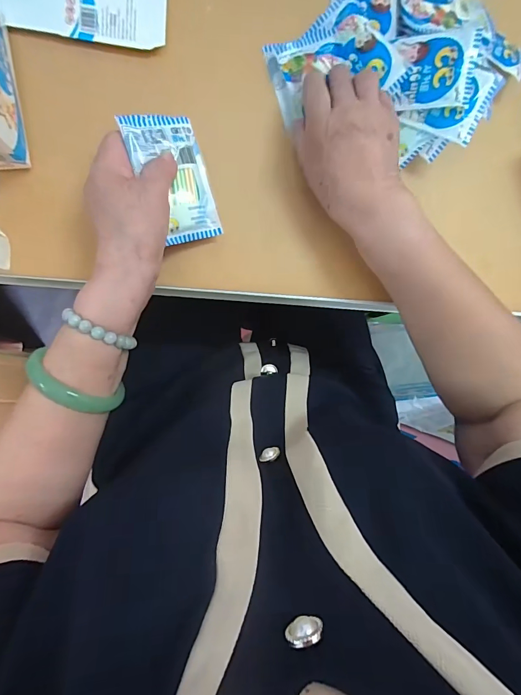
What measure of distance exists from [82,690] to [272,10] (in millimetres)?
534

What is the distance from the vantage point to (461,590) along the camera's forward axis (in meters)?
0.179

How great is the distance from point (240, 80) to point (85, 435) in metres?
0.358

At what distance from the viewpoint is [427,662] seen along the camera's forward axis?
15.1 centimetres

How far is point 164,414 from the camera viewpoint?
1.118ft

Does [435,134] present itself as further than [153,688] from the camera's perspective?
Yes

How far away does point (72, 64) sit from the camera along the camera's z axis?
32.5cm

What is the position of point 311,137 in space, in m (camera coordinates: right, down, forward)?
(0.045, -0.184, 0.320)

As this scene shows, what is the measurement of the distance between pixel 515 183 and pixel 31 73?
1.651 ft

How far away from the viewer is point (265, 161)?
0.360 metres

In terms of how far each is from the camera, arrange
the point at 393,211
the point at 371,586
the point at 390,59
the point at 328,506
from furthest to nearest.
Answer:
the point at 390,59, the point at 393,211, the point at 328,506, the point at 371,586

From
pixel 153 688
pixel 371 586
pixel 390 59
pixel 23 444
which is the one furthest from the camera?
pixel 390 59

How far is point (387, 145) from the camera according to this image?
31.1cm

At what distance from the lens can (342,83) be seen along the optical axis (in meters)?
0.328

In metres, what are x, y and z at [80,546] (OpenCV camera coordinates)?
(-0.110, 0.122, 0.225)

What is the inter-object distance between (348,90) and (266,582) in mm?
379

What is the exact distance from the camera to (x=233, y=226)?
0.361 meters

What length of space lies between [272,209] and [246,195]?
0.029 metres

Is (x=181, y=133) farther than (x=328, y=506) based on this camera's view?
Yes

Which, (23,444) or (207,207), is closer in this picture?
(23,444)

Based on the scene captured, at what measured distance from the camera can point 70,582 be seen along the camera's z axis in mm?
207

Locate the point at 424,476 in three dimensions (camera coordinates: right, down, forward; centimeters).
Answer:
(11.3, 8.9, 25.2)

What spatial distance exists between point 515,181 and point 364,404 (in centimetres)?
31.1
